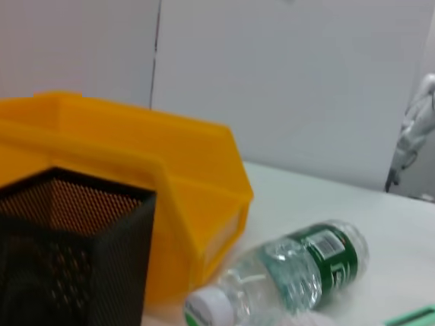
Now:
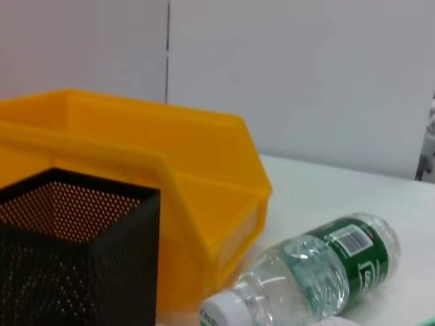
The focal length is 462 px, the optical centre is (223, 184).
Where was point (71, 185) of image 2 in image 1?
[71, 184]
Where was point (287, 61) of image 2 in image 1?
[269, 73]
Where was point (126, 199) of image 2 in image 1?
[126, 199]
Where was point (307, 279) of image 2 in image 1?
[283, 278]
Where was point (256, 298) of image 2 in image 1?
[238, 293]
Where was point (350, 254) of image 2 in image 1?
[324, 257]
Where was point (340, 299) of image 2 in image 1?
[313, 297]
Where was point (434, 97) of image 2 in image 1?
[405, 114]
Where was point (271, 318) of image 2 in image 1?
[249, 313]
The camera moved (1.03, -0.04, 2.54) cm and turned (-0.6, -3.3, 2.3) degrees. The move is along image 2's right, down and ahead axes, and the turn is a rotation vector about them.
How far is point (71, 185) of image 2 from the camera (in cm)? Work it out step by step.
Match in image 1: (71, 184)
Lens distortion: small
Without the rotation = (71, 184) rotated by (0.6, 3.3, -2.3) degrees = (100, 185)
Parallax in x = 100 − 71 = 29 px
Pixels from centre = 100 − 223 = -123 px
Depth = (focal length × move right − pixels from centre × move ahead) ÷ parallax = (462 × 1.03 − (-123) × 2.54) ÷ 29 = (475.86 − (-312.42)) ÷ 29 = 788.28 ÷ 29 = 27.2 cm
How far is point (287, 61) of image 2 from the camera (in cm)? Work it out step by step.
Match in image 1: (269, 73)
Lens distortion: small
Without the rotation = (269, 73) rotated by (0.6, 3.3, -2.3) degrees = (292, 65)
Parallax in x = 292 − 287 = 5 px, too small to triangulate
Depth by eye ≈ 68.1 cm
